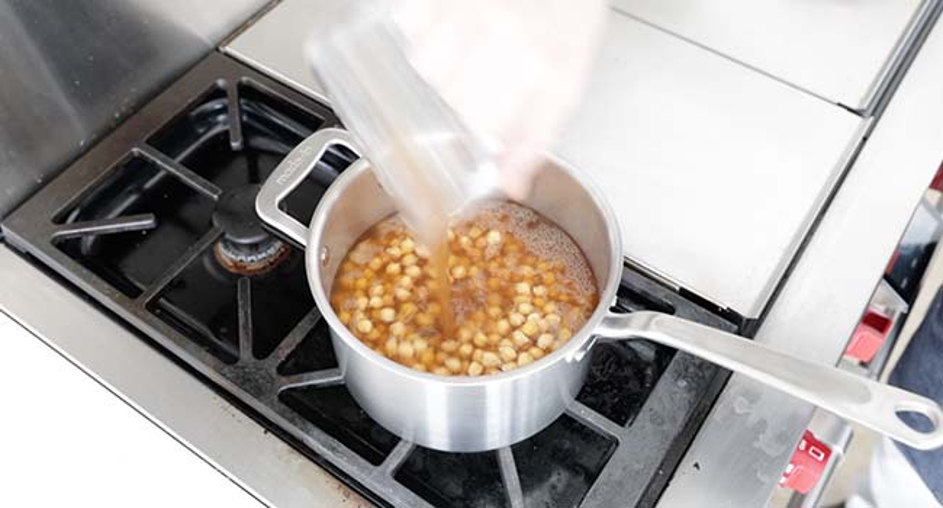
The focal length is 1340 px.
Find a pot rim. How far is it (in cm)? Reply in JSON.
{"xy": [462, 381], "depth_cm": 83.1}
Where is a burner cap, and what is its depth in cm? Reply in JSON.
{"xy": [244, 235], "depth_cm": 100.3}
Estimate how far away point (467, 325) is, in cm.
94.9
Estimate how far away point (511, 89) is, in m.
0.917
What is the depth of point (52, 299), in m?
0.980
